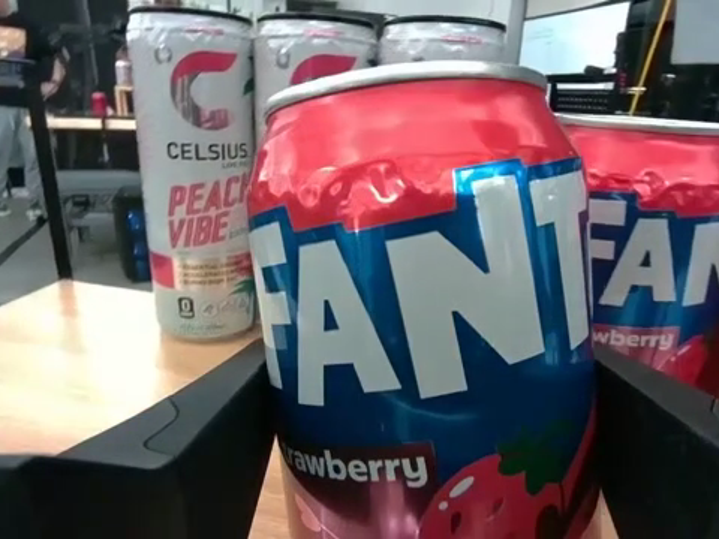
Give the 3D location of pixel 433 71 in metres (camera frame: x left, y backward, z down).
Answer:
(-0.011, -0.074, -0.030)

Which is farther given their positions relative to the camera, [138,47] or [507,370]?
[138,47]

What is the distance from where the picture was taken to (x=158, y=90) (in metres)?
0.21

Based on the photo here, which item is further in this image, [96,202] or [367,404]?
[96,202]

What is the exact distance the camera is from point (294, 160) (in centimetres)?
7.7

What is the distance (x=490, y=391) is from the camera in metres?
0.07

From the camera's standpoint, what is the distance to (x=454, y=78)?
7.5 cm

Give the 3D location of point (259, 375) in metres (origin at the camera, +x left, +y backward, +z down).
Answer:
(0.018, -0.089, 0.019)

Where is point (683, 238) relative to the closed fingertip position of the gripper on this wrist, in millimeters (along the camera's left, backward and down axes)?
(-74, -18, -28)

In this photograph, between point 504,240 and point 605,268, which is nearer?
point 504,240

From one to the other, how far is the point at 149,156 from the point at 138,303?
10.7 cm

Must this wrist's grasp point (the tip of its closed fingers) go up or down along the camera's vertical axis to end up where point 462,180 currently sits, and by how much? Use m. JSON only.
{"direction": "up", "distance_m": 0.033}

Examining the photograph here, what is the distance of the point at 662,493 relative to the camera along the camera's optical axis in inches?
2.79

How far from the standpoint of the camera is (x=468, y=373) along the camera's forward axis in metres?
0.07

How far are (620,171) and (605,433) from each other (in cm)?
7.6

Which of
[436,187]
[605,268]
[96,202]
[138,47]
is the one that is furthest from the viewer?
[96,202]

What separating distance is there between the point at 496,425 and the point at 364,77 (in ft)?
0.19

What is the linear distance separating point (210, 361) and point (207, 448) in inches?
6.68

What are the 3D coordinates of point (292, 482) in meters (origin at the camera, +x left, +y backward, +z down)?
(0.012, -0.086, 0.038)

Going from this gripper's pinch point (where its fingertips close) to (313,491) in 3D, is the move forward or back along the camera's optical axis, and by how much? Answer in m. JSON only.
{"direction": "back", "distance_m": 0.028}

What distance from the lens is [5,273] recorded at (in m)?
2.51

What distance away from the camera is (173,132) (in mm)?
216

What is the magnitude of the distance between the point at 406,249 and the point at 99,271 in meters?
2.91

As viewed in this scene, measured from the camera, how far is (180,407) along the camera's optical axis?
0.234 ft

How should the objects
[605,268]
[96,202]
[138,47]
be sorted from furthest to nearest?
1. [96,202]
2. [138,47]
3. [605,268]

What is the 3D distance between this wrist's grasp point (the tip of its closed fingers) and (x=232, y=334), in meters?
0.17

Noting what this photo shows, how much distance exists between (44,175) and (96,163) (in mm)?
3749
